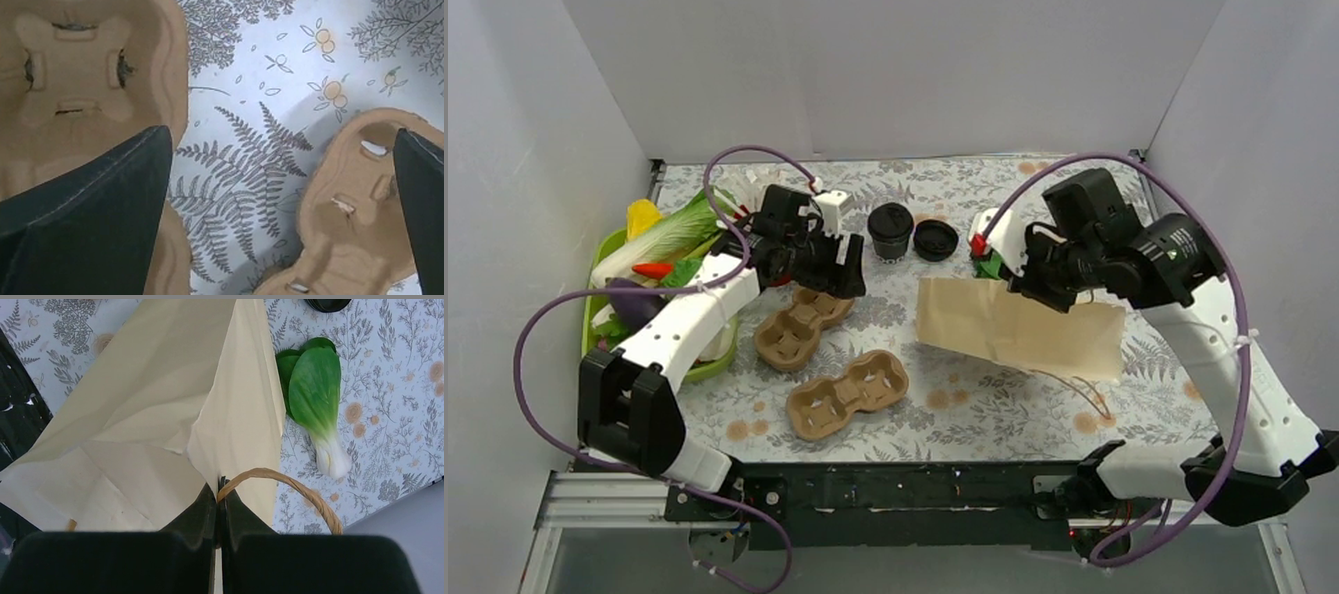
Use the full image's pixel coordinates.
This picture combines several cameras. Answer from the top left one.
What's the forward offset of the carrier at column 57, row 71 from the fingertips along the tool axis?
3.1in
how far is the carrier at column 57, row 71 off the gripper centerline, left or right?
4.6in left
